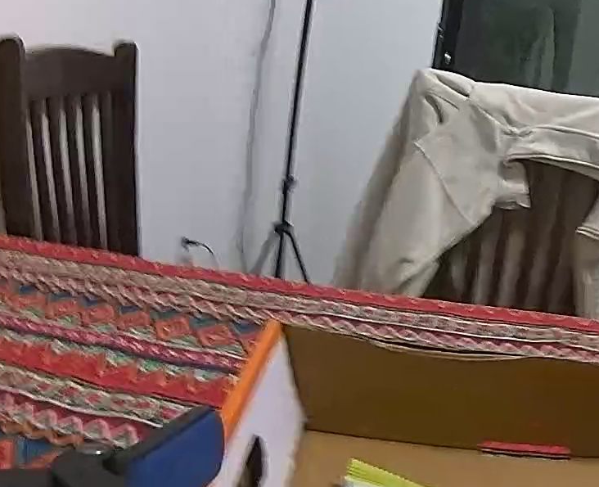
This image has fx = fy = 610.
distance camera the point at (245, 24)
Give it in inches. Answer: 62.6 in or so.
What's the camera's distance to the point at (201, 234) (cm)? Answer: The point at (201, 234) sits about 161.0 cm away.
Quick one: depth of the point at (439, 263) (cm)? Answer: Depth: 115.7 cm.
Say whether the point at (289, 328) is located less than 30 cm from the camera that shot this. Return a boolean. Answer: False
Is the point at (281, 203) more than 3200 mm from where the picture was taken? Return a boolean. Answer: False
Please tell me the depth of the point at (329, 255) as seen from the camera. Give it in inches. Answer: That's 73.8 in.
